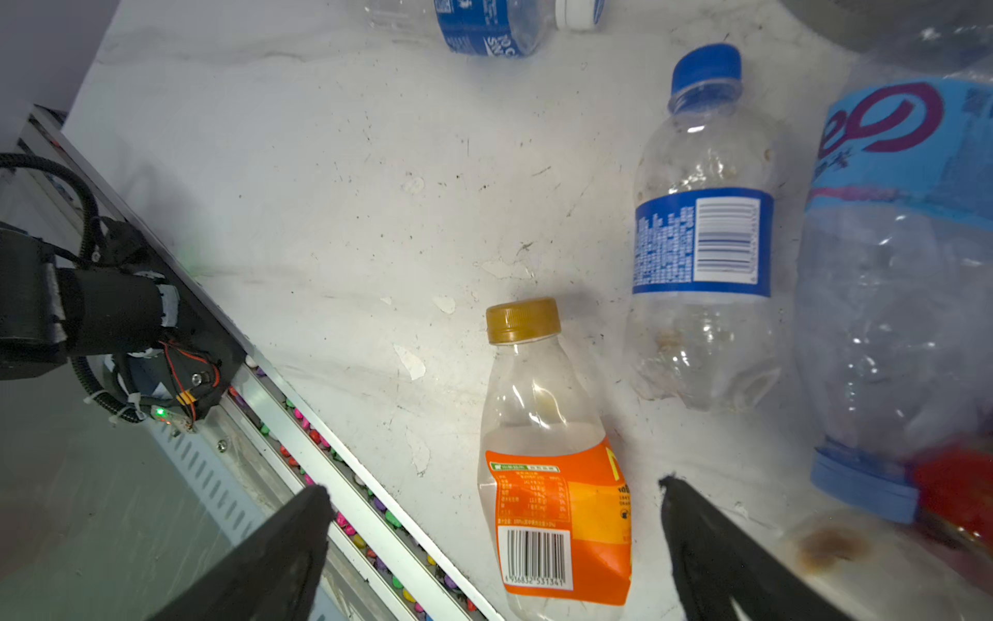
To line the gripper up with the blue-capped bottle near (704, 236), it should move 92 mm right and 44 mm up.
The blue-capped bottle near (704, 236) is at a depth of 146 mm.
The forward distance from the fingertips along the gripper's pointing direction to the orange-labelled bottle near (554, 485) is 64 mm.
